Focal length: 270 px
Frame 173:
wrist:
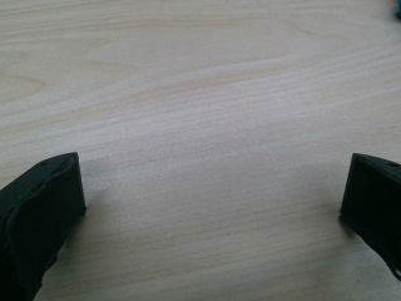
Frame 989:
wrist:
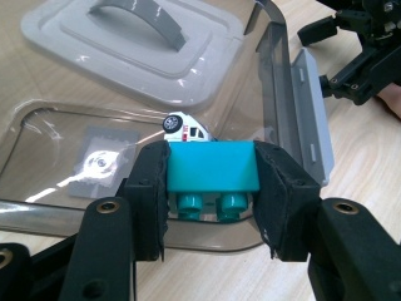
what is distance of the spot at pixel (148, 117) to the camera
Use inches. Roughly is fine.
11
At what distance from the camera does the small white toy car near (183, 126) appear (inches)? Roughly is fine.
9
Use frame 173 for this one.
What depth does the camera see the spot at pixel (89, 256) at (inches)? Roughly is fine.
4
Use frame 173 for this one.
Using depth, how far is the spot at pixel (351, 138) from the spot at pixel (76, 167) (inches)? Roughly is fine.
4
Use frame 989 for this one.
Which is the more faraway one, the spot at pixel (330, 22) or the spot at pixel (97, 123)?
spot at pixel (330, 22)
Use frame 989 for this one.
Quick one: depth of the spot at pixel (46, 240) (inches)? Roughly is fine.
8
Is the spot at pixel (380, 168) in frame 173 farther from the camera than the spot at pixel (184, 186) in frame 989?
no
